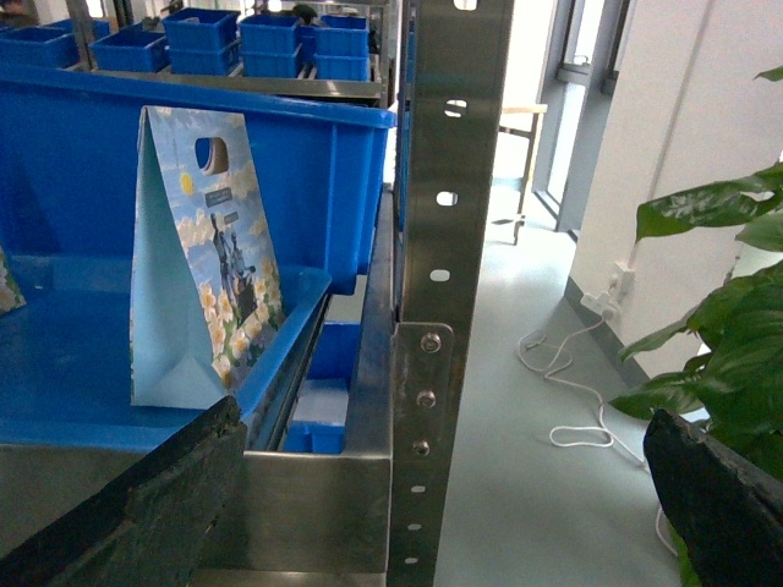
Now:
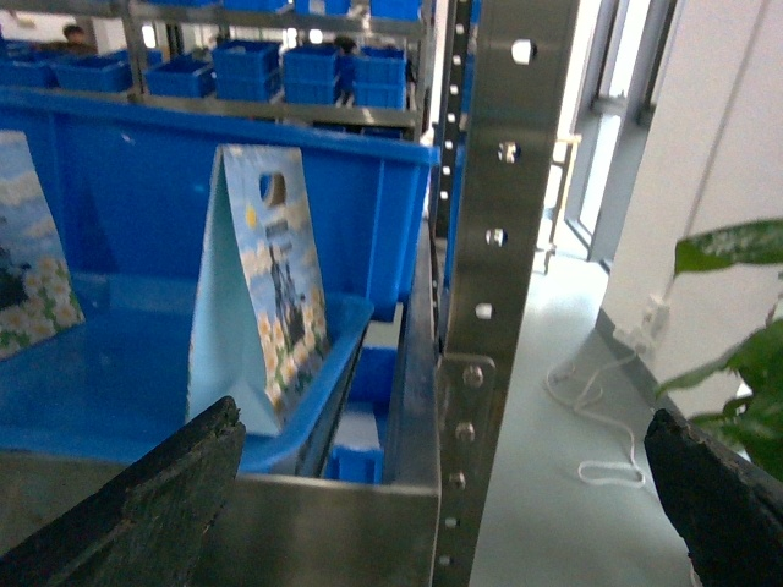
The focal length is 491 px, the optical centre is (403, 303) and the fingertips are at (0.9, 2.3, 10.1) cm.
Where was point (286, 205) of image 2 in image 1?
[229, 172]
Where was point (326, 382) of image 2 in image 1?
[278, 353]
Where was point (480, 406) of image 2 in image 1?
[439, 373]
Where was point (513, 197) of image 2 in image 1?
[462, 156]
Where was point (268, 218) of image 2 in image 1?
[208, 185]
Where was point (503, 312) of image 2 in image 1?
[458, 277]
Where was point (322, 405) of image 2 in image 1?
[274, 376]
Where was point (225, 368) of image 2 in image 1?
[169, 344]
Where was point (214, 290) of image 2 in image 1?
[151, 262]
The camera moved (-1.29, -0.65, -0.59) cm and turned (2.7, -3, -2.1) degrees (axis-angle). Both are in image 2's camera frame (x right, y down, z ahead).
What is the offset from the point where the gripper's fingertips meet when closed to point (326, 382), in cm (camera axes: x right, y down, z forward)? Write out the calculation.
Match in image 1: (278, 353)
Lens distortion: small
Corrected for the turn = (278, 353) rotated by (-2.7, 3, 2.1) degrees = (302, 372)
Disparity in x = 302 - 326 = -24 px
Pixels from centre = 302 - 403 = -101 px
Depth = (focal length · move right - pixels from centre · move ahead) / disparity = (491 · (-1.29) - (-101) · (-0.59)) / (-24) = (-633.39 - 59.59) / (-24) = -692.98 / (-24) = 28.9 cm
Right of the camera = (x - centre x) · depth / focal length = (326 - 403) · 28.9 / 491 = -4.5 cm
Down from the camera = (y - centre y) · depth / focal length = (382 - 303) · 28.9 / 491 = 4.6 cm
Offset = (right, down, depth) - fingertips = (-4.5, 4.6, 28.9) - (0.9, 2.3, 10.1) = (-5.4, 2.3, 18.8) cm
If I closed now, would that point be between the fingertips? no
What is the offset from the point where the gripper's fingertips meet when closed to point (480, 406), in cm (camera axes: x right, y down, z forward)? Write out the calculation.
Match in image 1: (439, 373)
Lens distortion: small
Corrected for the turn = (439, 373) rotated by (-2.7, 3, 2.1) degrees = (462, 399)
Disparity in x = 462 - 480 = -18 px
Pixels from centre = 462 - 403 = 59 px
Depth = (focal length · move right - pixels from centre · move ahead) / disparity = (491 · (-1.29) - 59 · (-0.59)) / (-18) = (-633.39 - (-34.81)) / (-18) = -598.58 / (-18) = 33.3 cm
Right of the camera = (x - centre x) · depth / focal length = (480 - 403) · 33.3 / 491 = 5.2 cm
Down from the camera = (y - centre y) · depth / focal length = (406 - 303) · 33.3 / 491 = 7.0 cm
Offset = (right, down, depth) - fingertips = (5.2, 7.0, 33.3) - (0.9, 2.3, 10.1) = (4.3, 4.7, 23.2) cm
If I closed now, would that point be between the fingertips? no
